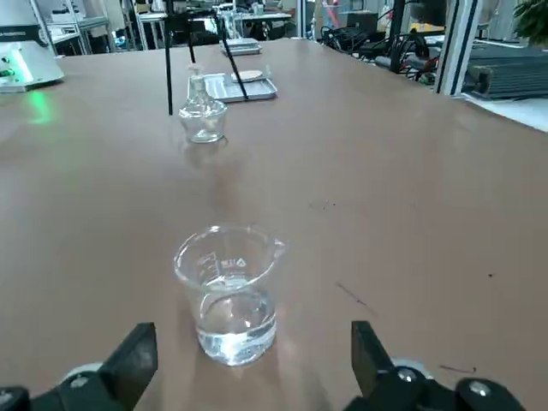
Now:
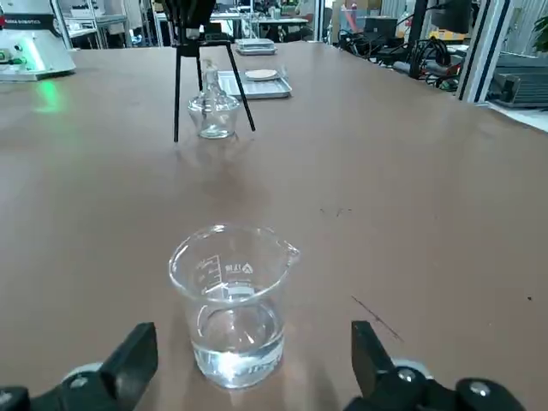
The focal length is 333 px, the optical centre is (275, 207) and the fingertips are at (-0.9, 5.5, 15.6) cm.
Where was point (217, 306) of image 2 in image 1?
[217, 294]
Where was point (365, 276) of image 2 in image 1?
[349, 265]
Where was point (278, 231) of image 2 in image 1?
[268, 227]
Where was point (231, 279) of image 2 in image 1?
[228, 272]
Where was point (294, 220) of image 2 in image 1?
[283, 216]
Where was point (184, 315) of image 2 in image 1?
[188, 305]
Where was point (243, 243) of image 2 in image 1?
[236, 241]
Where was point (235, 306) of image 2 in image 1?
[232, 294]
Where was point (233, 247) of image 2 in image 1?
[227, 244]
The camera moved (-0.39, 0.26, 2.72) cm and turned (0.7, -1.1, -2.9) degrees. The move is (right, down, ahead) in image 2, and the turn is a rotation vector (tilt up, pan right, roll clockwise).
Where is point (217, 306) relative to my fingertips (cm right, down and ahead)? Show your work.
Match in image 1: (217, 294)
Lens distortion: small
Without the rotation = (217, 294) rotated by (-0.7, 1.1, 2.9) degrees = (219, 295)
Shift in y = 295 - 306 = -11 px
Pixels from centre = 295 - 207 = 88 px
Depth = (focal length * move down - pixels from centre * move ahead) / shift = (333 * 0.26 - 88 * 2.72) / (-11) = (86.58 - 239.36) / (-11) = -152.78 / (-11) = 13.9 cm
Right of the camera = (x - centre x) * depth / focal length = (217 - 275) * 13.9 / 333 = -2.4 cm
Down from the camera = (y - centre y) * depth / focal length = (306 - 207) * 13.9 / 333 = 4.1 cm
Offset = (right, down, depth) - fingertips = (-2.4, 4.1, 13.9) - (-0.9, 5.5, 15.6) = (-1.5, -1.4, -1.7) cm
If I closed now, would that point be between the fingertips? maybe
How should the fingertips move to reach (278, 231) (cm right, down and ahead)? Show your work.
Match in image 1: (268, 227)
Lens distortion: small
Without the rotation = (268, 227) rotated by (-0.7, 1.1, 2.9) degrees = (273, 231)
Shift in x = 273 - 278 = -5 px, too small to triangulate
Estimated depth ≈ 30.1 cm
Right of the camera = (x - centre x) * depth / focal length = (278 - 275) * 30.1 / 333 = 0.3 cm
Down from the camera = (y - centre y) * depth / focal length = (231 - 207) * 30.1 / 333 = 2.2 cm
Offset = (right, down, depth) - fingertips = (0.3, 2.2, 30.1) - (-0.9, 5.5, 15.6) = (1.2, -3.3, 14.5) cm
If I closed now, would that point be between the fingertips? no
